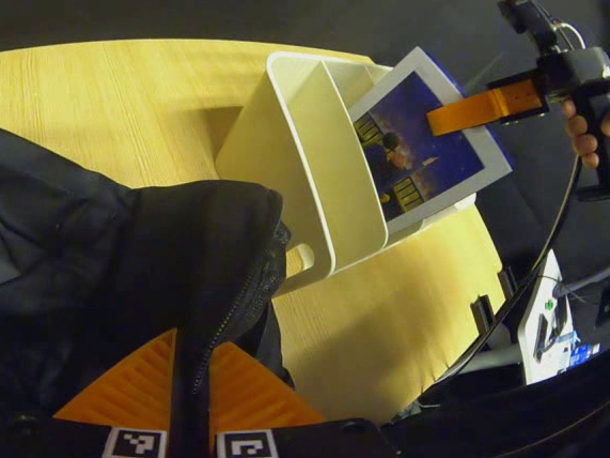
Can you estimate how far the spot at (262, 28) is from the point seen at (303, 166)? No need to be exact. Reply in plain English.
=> Taking depth into account, the point seen at (303, 166) and the spot at (262, 28) are 46 centimeters apart.
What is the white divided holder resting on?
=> The white divided holder is on the light wooden surface.
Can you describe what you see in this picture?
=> A black zippered fabric item and a white divided holder sit on a light wooden surface, while a hand-held gripper with orange fingers holds a book at the holder and another pair of orange fingers shows at the bottom.
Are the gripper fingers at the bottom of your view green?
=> No, they're orange.
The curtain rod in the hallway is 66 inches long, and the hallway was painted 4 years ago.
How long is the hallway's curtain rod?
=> 66 inches
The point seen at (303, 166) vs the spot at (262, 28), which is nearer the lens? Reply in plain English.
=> The nearer to the camera, of the point seen at (303, 166) and the spot at (262, 28), is the point seen at (303, 166).
